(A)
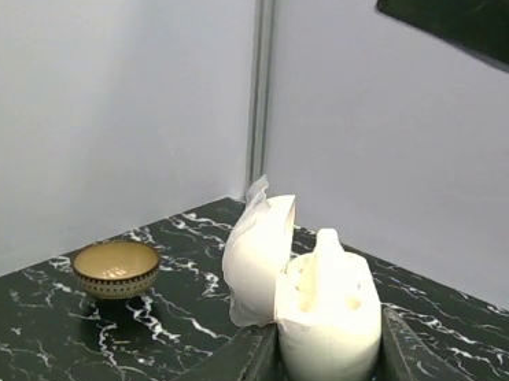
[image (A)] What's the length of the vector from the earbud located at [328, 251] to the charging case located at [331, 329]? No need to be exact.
0.02 m.
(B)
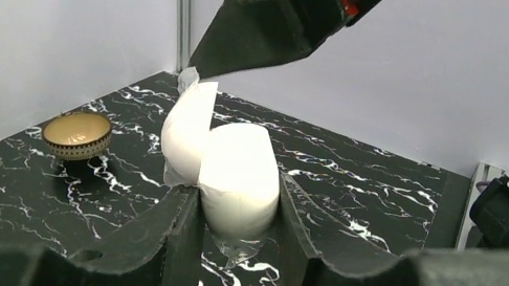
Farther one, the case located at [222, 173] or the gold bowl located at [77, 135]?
The gold bowl.
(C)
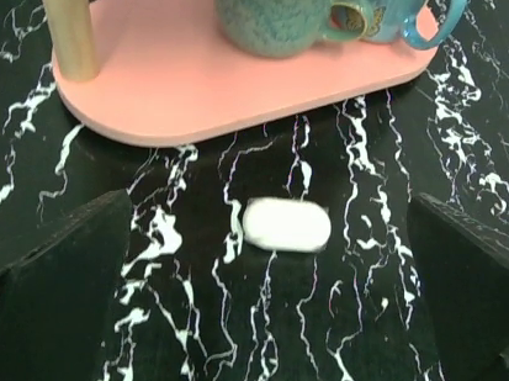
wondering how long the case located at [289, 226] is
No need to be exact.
0.07 m.
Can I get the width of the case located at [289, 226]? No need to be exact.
0.04 m.
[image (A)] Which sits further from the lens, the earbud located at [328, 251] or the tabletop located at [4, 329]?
The tabletop.
